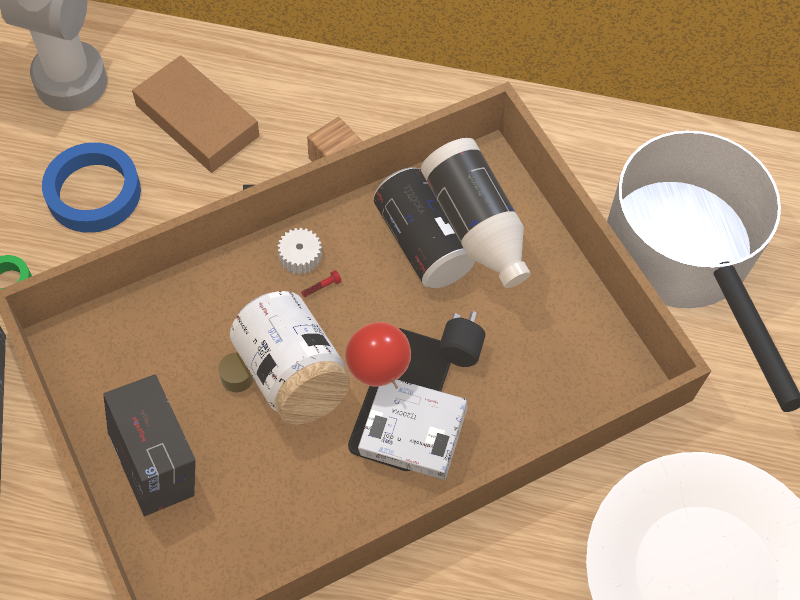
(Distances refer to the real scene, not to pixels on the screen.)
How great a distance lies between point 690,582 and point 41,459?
0.65 meters

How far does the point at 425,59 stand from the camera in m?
1.53

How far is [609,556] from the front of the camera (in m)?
1.14

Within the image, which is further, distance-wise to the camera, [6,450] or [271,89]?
[271,89]

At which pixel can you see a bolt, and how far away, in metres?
[323, 283], 1.269 metres

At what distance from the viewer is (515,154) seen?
1.37 metres

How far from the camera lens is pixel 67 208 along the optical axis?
129.2 centimetres

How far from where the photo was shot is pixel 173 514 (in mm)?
1157

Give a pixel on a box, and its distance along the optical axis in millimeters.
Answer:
(196, 113), 1349 millimeters

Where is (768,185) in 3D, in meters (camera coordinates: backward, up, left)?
(-1.259, 0.122, -0.393)

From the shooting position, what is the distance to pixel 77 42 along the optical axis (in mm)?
1328

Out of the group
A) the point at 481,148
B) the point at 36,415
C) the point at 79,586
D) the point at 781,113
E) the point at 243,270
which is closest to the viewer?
the point at 79,586

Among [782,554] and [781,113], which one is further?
[781,113]

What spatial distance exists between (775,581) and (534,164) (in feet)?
1.68

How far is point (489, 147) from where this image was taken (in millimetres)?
1373

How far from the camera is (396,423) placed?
116.3 cm

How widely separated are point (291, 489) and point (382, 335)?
0.599ft

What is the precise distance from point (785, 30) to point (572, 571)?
26.24 inches

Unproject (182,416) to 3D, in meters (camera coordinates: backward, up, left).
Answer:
(-1.205, -0.119, 0.222)
